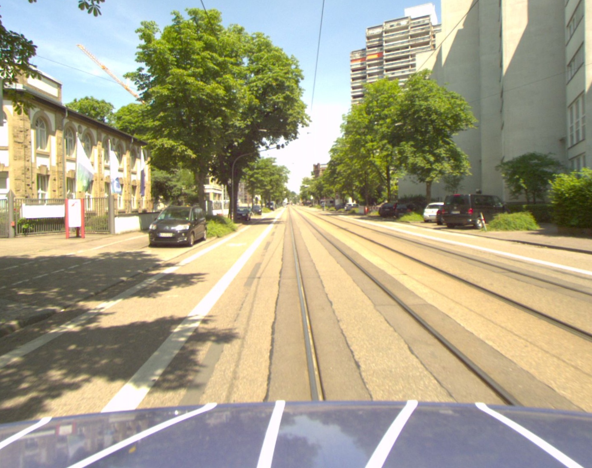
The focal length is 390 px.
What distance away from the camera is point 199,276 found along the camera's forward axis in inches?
384

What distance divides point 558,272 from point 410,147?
22.7m

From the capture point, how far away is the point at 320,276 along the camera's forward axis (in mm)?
8709

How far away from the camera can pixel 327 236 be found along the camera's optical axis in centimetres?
1881

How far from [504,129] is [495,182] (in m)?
4.92

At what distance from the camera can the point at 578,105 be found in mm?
25964

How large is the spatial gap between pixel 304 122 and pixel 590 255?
19.9 m

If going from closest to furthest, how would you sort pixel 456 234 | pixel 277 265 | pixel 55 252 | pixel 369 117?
pixel 277 265, pixel 55 252, pixel 456 234, pixel 369 117

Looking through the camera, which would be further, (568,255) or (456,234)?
(456,234)

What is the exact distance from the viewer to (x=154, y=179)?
4484 cm

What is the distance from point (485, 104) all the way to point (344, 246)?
97.2 ft

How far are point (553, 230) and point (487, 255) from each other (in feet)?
35.1

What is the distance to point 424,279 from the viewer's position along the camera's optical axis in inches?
324

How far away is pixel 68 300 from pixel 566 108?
34.4 m

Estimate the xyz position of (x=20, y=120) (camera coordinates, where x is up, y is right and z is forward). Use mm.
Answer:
(2359, -5754, 7758)

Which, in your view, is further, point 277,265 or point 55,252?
point 55,252

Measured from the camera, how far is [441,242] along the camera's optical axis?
605 inches

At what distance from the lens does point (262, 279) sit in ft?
29.1

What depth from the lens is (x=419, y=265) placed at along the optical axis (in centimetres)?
987

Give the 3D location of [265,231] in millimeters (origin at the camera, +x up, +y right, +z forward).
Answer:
(192, -1935, 23763)

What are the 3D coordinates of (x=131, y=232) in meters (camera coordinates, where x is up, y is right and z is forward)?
(0.14, -9.08, 21.16)

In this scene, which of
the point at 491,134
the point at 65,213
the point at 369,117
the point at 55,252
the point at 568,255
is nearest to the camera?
the point at 568,255

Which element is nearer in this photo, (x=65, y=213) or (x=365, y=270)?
(x=365, y=270)
